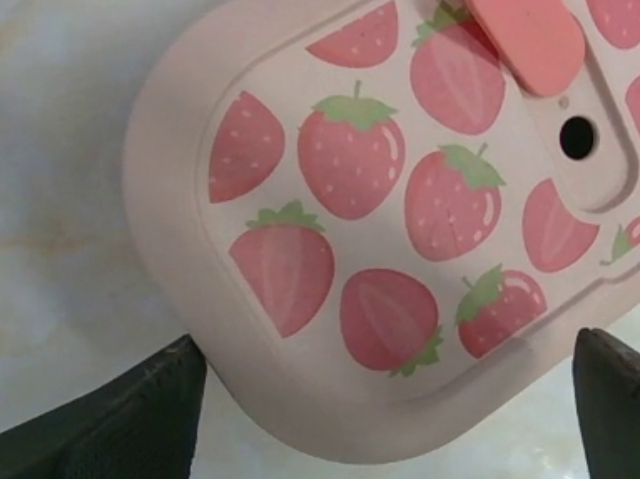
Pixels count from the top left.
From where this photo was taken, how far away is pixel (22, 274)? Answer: 180 millimeters
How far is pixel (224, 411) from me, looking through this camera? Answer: 195 millimeters
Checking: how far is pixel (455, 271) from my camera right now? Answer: 147 millimeters
